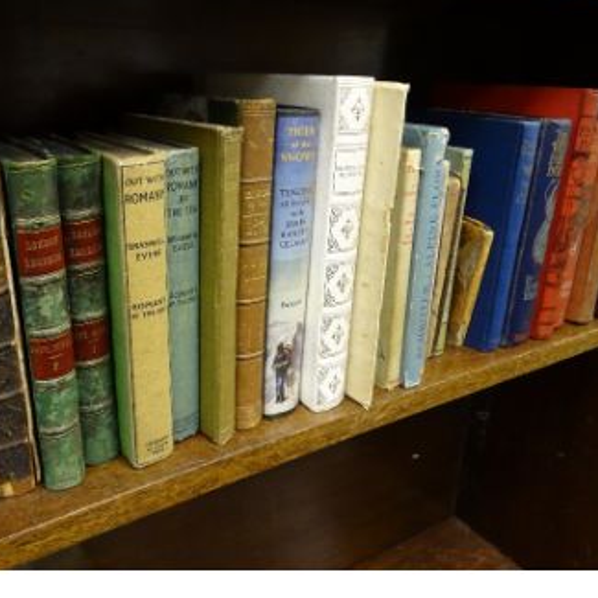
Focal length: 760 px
**Question:** What would you say the width of the tall cream book at 376,236 is, in cm? Roughly is fine.
**Answer:** 2 cm

**Question:** What is the real-world size of the blue book at 289,256 at its longest, in cm? Roughly is fine.
**Answer:** 21 cm

**Question:** what length is the tall cream book at 376,236
I need it in cm. Roughly is fine.
**Answer:** 22 cm

**Question:** how long is the green cloth book at 210,254
I need it in cm. Roughly is fine.
**Answer:** 20 cm

**Question:** Quick one: is the blue book at 289,256 under 1 cm wide? True or false?
**Answer:** false

**Question:** How wide is the green cloth book at 210,254 where the fingers would close on it, in cm? Roughly is fine.
**Answer:** 2 cm

